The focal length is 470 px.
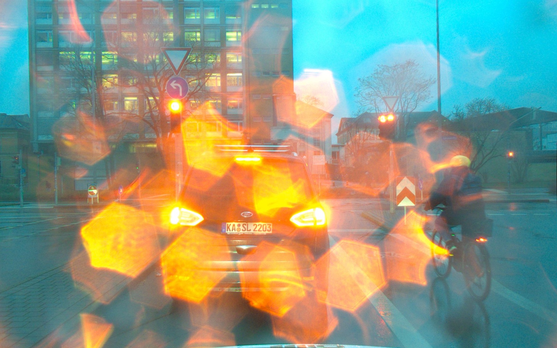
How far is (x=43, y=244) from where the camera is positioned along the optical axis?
88.8ft

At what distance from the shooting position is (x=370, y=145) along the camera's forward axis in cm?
1257

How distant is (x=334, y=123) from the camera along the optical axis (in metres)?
15.8

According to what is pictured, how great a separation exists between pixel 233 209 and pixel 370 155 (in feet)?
27.7

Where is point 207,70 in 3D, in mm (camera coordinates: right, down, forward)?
(-2037, -2590, 12643)

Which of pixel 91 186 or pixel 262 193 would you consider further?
pixel 91 186

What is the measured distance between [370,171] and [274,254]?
8.39 metres

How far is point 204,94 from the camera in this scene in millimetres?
12692

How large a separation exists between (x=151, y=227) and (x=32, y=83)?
75.6 meters

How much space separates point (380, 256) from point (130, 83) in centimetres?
787

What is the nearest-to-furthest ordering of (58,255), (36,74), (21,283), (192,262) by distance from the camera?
(192,262) → (21,283) → (58,255) → (36,74)

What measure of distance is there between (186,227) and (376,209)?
28.4ft

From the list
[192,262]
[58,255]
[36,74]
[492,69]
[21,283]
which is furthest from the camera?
[36,74]

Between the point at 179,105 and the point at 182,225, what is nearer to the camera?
the point at 182,225

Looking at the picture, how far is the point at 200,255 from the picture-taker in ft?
15.2

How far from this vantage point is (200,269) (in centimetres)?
463

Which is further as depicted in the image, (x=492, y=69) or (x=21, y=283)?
(x=492, y=69)

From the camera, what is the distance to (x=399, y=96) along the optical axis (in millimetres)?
15512

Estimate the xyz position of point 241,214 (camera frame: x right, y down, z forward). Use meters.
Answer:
(-0.42, 0.42, 4.69)

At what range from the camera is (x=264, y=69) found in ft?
42.2

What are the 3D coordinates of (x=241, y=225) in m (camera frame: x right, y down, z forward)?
(-0.41, 0.52, 4.66)

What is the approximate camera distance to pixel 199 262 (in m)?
4.63

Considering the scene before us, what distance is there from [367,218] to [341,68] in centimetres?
545
